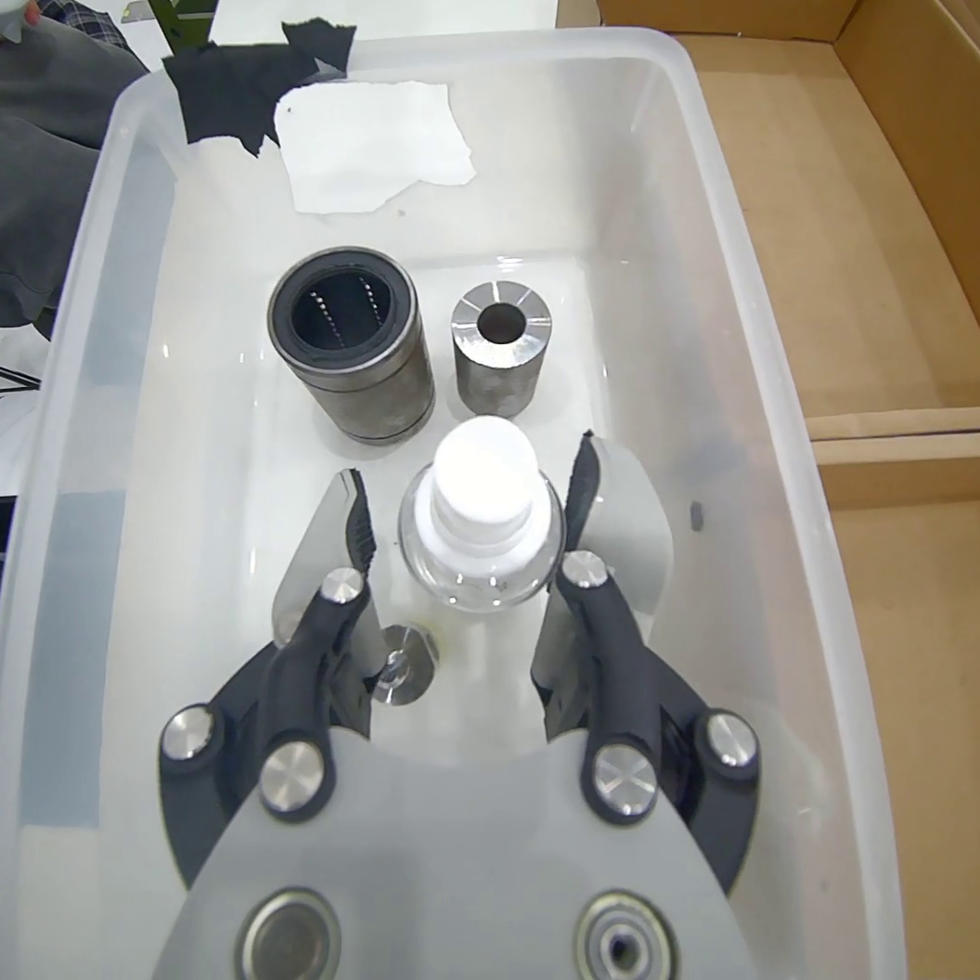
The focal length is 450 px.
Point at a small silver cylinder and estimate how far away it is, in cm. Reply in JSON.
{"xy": [499, 321], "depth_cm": 17.3}
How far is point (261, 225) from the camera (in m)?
0.205
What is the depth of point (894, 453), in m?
0.132
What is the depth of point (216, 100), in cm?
15.1
